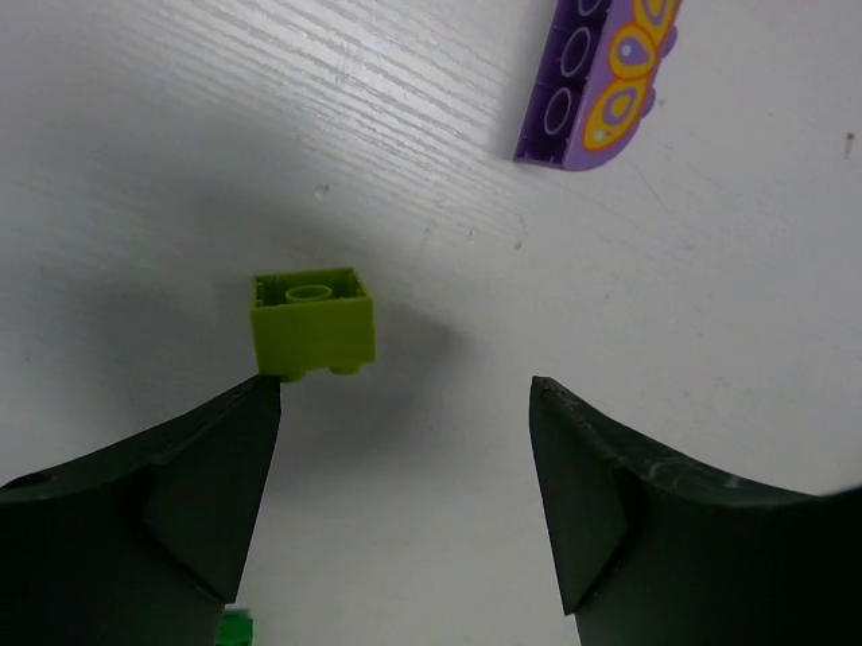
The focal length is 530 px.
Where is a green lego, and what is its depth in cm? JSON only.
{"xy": [313, 316], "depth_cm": 13.6}
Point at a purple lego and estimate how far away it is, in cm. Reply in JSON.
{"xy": [594, 93], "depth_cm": 13.5}
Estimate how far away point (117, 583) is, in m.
0.072
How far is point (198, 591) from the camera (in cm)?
9.7
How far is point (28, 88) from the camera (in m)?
0.130
